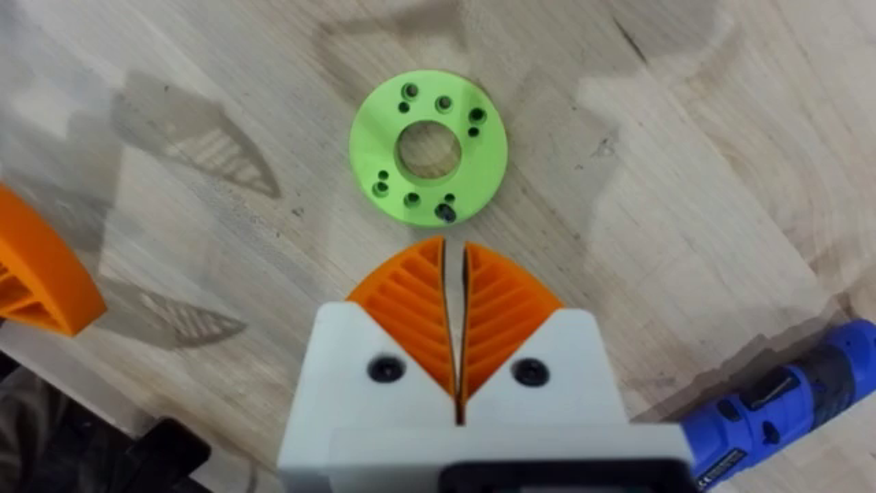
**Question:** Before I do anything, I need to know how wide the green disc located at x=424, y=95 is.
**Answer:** About 3.4 inches.

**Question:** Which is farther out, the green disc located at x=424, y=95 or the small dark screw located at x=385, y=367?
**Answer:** The green disc.

